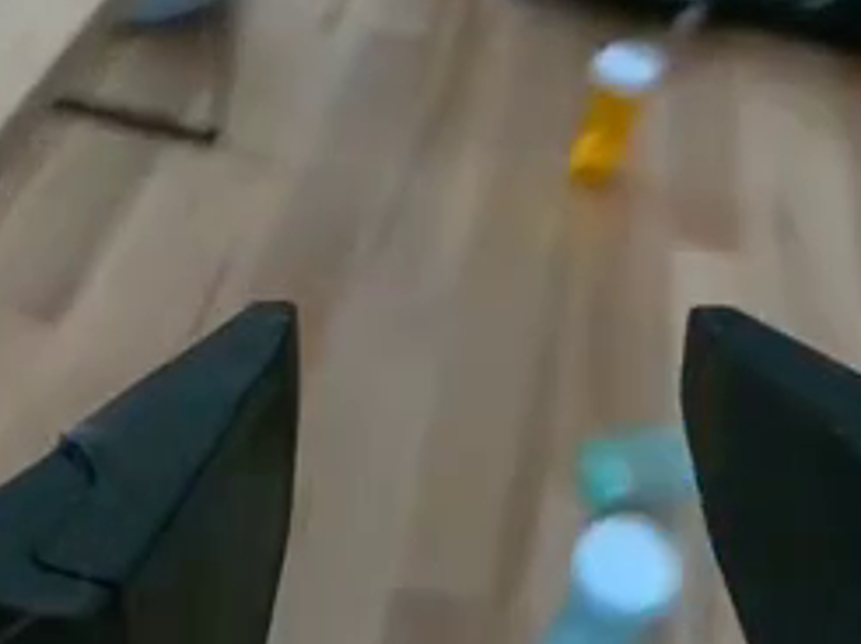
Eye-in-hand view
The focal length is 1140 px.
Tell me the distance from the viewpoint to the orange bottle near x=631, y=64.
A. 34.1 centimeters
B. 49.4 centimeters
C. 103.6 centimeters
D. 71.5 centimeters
B
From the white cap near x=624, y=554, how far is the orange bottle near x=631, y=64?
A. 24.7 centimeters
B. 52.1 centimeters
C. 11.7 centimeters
A
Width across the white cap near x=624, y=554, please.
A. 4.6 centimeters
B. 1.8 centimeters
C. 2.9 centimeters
C
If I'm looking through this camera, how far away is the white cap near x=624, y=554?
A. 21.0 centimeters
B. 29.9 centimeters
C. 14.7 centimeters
B
